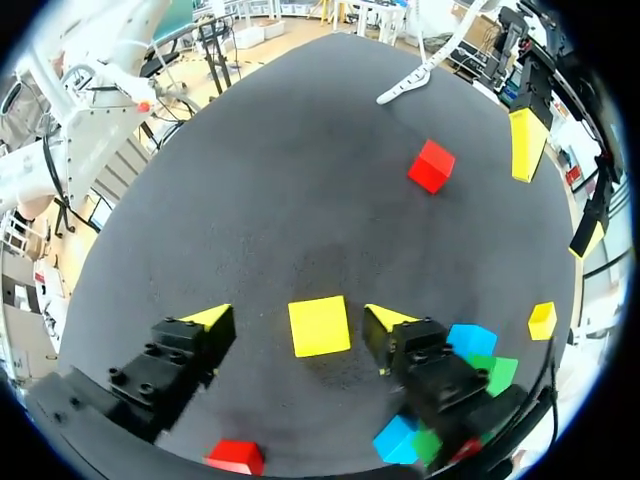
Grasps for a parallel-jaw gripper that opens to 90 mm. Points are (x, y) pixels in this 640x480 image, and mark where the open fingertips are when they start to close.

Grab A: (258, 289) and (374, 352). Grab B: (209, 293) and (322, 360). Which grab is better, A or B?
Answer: A

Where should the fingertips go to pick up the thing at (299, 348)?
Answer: [[276, 329], [358, 316]]

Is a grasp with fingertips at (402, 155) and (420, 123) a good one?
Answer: No

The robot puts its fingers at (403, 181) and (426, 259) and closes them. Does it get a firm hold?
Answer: No

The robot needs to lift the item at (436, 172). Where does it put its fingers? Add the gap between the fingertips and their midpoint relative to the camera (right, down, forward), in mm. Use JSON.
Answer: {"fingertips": [[404, 154], [450, 189]], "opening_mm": 53, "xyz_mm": [110, -55, 163]}

